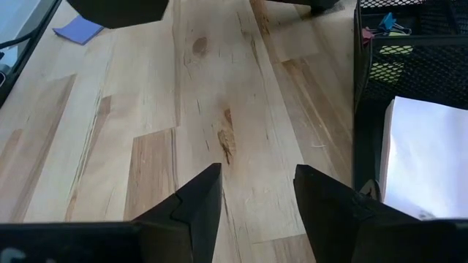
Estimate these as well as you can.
Euclidean distance to the organizer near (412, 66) from fingertips:
10.8 cm.
